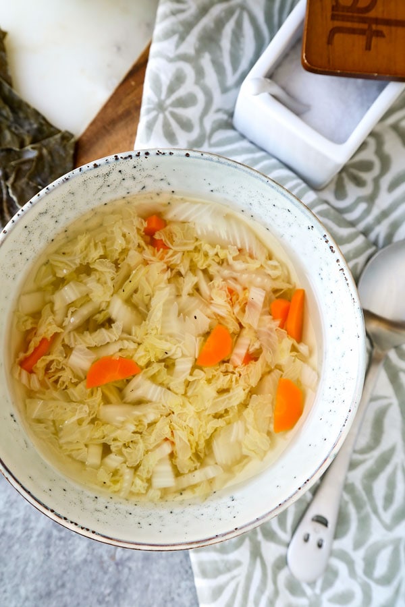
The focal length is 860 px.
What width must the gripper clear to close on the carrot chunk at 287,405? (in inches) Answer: Approx. 0.5 inches
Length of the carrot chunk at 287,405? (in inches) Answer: Approx. 0.9 inches
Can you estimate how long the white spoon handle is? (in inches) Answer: Approx. 4.8 inches
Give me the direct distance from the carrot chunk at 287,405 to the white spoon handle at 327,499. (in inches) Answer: Approx. 2.9 inches
